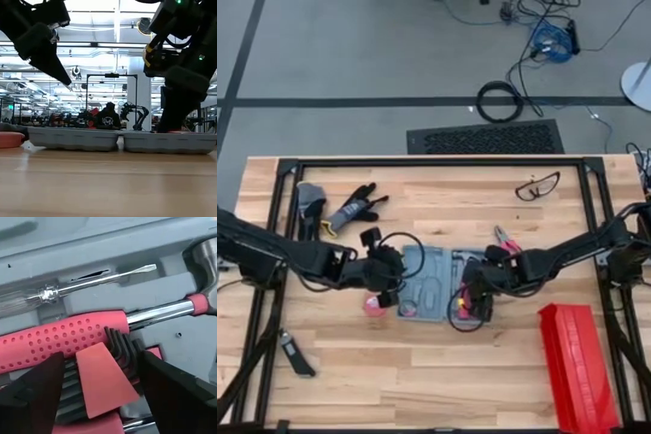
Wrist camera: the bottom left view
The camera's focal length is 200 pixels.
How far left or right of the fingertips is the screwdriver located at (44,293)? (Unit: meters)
0.031 m left, more or less.
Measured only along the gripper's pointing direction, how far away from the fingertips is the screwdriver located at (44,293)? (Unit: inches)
About 0.5 in, forward only.
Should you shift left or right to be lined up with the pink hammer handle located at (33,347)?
Should be left.
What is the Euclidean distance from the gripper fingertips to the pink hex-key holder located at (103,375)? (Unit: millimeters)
Roughly 13 mm.
